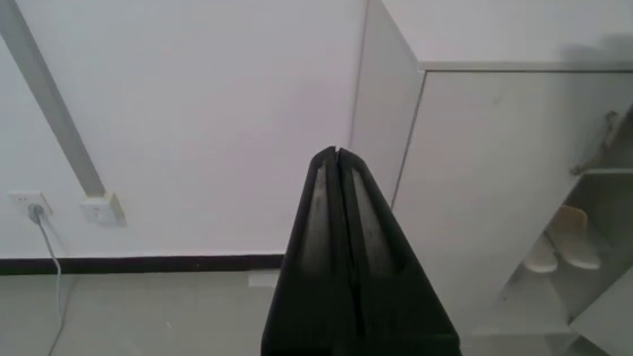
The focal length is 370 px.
Tell me how far into the scene the spot at 517,125 sits, measured from the camera. Use mm.

389

What distance separates the shelf at 626,167 from the spot at 424,75 (mm)?

434

Quick one: the spot at 549,322 or the shelf at 626,167, which is farther out from the camera?

spot at 549,322

Depth reading at the spot at 517,110 (mm)?

375

How far off is the spot at 424,75 from whoever took this picture (mm)?

336

